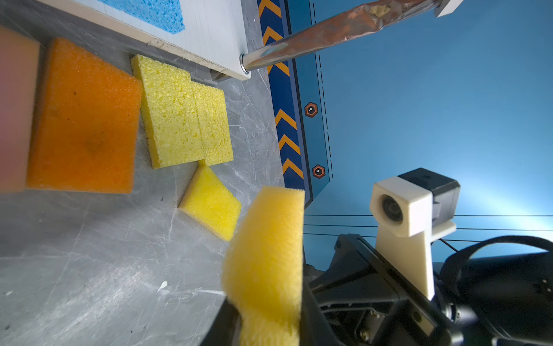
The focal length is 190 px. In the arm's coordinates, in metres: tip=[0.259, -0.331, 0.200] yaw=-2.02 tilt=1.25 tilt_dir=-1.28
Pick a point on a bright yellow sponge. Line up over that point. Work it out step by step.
Bright yellow sponge: pixel (212, 203)
Where the gripper would land: (70, 254)
Error right in the picture ≈ 0.152 m
Error up in the picture ≈ 0.049 m
Picture right, in the arm's axes = (cos(yaw), sin(yaw)) = (cos(-2.02), sin(-2.02)) = (-0.434, -0.901)
Picture up, in the arm's axes = (-sin(yaw), cos(yaw)) = (0.901, -0.434)
Move = error right × picture right + error up × picture up = 0.152 × (-0.434, -0.901) + 0.049 × (0.901, -0.434) = (-0.022, -0.158) m
Goal = tip + move = (0.259, -0.331) + (-0.022, -0.158) = (0.237, -0.489) m
Distance to move = √((-0.022)² + (-0.158)²) = 0.160 m
Lined up to begin with (within 0.02 m)? 0.160 ≥ 0.02, so no
